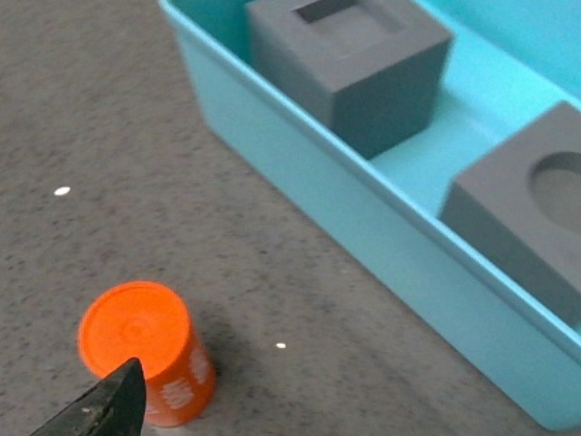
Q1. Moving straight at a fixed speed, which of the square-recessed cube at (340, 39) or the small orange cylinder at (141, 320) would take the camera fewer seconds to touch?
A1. the small orange cylinder

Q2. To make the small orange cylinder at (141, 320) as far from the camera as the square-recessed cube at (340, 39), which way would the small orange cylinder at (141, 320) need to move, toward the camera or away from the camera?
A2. away from the camera

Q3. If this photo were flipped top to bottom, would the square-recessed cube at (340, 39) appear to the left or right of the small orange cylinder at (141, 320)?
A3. right

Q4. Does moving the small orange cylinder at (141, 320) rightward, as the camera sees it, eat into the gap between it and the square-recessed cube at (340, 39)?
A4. yes

